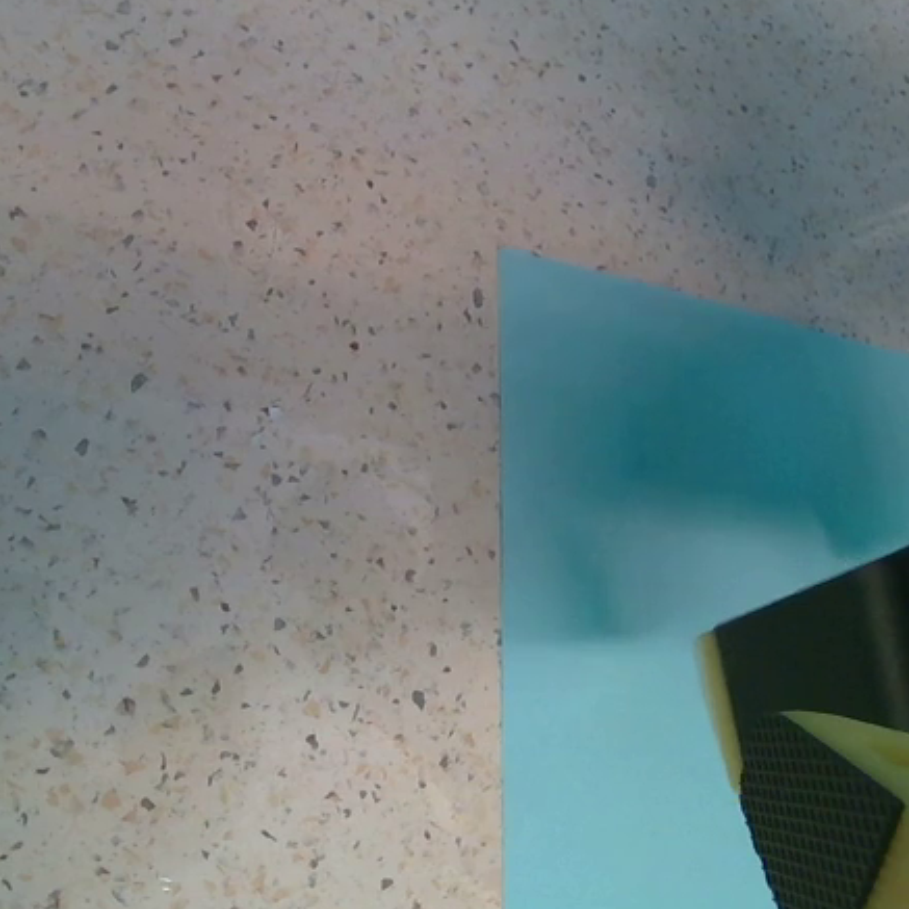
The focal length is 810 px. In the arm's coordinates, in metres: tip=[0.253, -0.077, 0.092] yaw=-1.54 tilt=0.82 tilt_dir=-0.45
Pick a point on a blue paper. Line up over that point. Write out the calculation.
Blue paper: pixel (710, 458)
Going straight down, the gripper lands at: (181, 698)
Gap right in the image ≈ 0.157 m
Gap up in the image ≈ 0.065 m
Image right, in the arm's axes = (cos(yaw), sin(yaw)) = (cos(-1.54), sin(-1.54)) = (0.031, -1.000)
Image up, in the arm's axes = (-sin(yaw), cos(yaw)) = (1.000, 0.031)
Move = gap right × image right + gap up × image up = 0.157 × (0.031, -1.000) + 0.065 × (1.000, 0.031) = (0.070, -0.155) m
Goal = tip + move = (0.253, -0.077) + (0.070, -0.155) = (0.323, -0.232) m
Length of the move = √(0.070² + (-0.155)²) = 0.170 m
Lined up before moving (within 0.02 m)? 0.170 ≥ 0.02, so no
